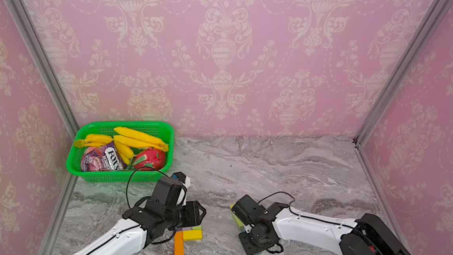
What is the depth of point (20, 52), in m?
0.875
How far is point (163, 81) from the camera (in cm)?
104.5
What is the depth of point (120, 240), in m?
0.546
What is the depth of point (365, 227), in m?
0.531
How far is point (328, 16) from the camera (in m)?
0.870
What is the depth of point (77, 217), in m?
1.006
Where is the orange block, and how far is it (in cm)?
(179, 249), 92.3 cm
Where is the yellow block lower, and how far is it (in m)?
(191, 235), 0.945 m
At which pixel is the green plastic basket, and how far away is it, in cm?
(164, 131), 114.7 cm
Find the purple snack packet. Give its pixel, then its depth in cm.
(106, 157), 107.1 cm
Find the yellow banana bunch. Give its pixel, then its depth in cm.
(124, 139), 110.4 cm
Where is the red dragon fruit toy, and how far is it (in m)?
(151, 159), 1.058 m
